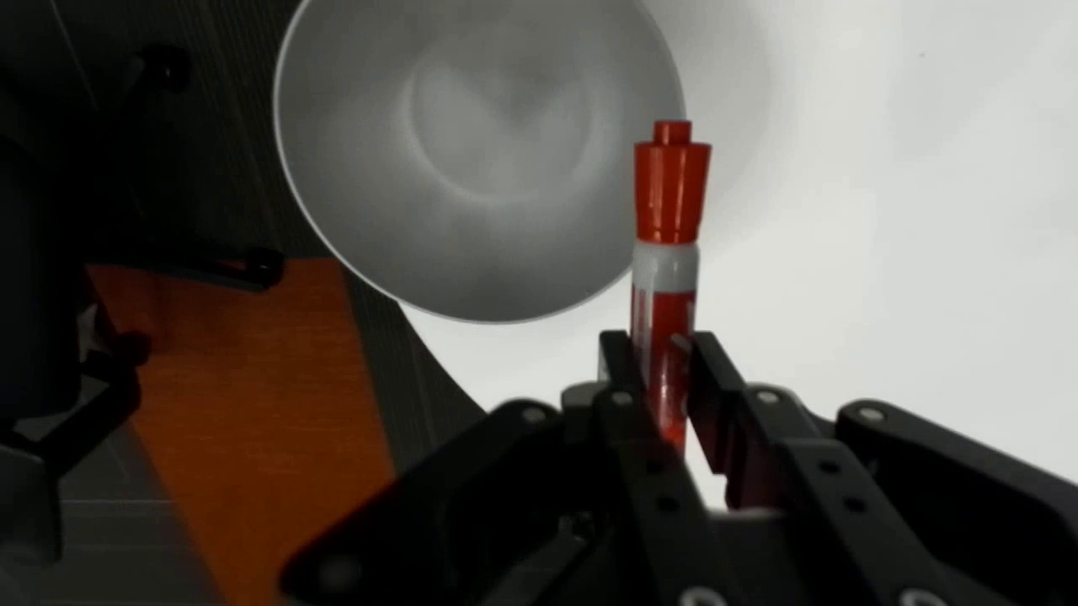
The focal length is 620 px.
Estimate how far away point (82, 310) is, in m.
1.00
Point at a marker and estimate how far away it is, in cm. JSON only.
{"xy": [671, 158], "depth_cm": 14.5}
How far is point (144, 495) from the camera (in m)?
1.59
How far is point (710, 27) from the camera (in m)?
0.29
